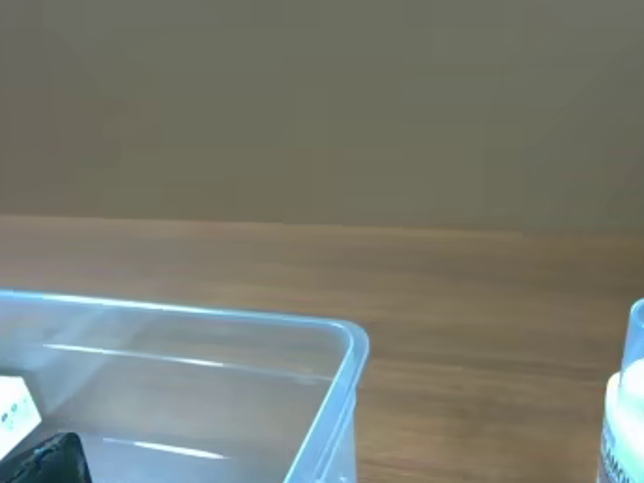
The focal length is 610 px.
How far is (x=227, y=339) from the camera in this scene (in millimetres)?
321

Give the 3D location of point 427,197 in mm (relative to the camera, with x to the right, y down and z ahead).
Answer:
(111, -45, 619)

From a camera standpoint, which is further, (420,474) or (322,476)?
(420,474)

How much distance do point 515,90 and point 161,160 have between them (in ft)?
1.260

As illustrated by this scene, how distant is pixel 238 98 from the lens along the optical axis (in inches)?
24.85

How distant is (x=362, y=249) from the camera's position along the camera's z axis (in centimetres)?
60.0

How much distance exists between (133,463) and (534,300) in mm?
316

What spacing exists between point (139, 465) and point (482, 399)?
0.691 feet

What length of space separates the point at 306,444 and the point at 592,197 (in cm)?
45.3

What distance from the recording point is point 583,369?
0.396 m

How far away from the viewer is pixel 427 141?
1.944 ft

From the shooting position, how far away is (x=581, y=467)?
321 mm

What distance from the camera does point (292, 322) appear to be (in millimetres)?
299

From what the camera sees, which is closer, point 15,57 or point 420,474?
point 420,474

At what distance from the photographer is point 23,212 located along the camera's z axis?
0.780m

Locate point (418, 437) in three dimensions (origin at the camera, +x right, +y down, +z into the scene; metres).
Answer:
(0.059, 0.117, 0.359)

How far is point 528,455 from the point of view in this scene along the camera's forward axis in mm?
333

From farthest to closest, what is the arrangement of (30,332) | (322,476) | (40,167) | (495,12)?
(40,167)
(495,12)
(30,332)
(322,476)

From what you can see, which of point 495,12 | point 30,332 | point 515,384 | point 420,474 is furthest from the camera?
point 495,12

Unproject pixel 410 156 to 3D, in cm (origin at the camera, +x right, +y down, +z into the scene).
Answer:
(9.1, -8.6, 60.5)

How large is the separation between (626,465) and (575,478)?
0.103m

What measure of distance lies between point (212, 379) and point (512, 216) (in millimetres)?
377

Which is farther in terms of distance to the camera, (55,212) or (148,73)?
(55,212)
